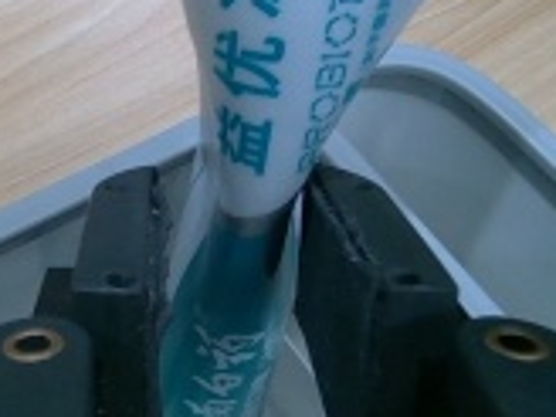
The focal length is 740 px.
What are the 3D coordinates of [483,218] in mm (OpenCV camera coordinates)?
(42, 2, 162)

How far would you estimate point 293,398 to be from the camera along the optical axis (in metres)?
0.21

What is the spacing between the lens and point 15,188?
24.1 centimetres

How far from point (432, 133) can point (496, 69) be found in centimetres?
16.7

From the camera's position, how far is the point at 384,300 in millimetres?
77

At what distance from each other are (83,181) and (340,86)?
0.05 m

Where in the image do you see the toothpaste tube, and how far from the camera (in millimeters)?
(283, 35), 68 millimeters

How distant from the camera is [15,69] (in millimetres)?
267

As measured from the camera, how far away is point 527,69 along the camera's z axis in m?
0.32

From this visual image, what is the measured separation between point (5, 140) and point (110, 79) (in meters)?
0.05

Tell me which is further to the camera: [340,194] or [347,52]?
[340,194]

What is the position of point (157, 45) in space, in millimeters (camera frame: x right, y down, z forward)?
(-48, -65, 287)

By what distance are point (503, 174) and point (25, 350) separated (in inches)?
4.32

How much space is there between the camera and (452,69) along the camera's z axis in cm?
15.0

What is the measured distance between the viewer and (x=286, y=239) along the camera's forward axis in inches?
3.77

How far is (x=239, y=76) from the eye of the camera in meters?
0.07

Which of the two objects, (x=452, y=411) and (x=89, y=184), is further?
(x=89, y=184)

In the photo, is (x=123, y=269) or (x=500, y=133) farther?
(x=500, y=133)
